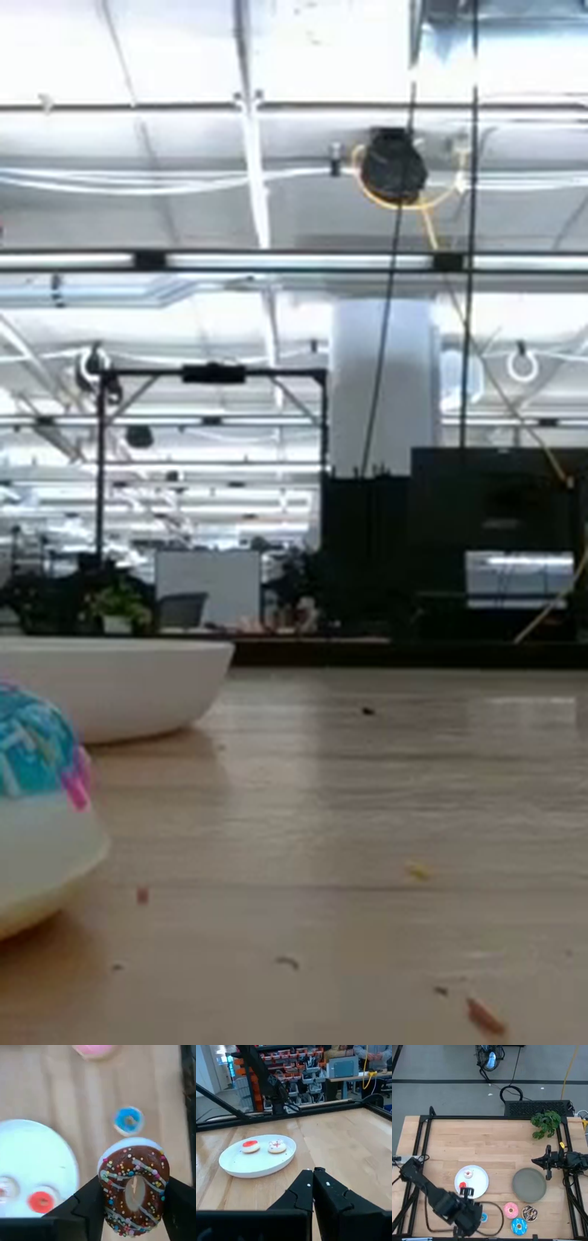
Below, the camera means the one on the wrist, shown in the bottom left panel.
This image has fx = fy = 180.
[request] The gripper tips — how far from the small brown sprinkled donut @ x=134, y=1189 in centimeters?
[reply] The gap is 2.2cm.
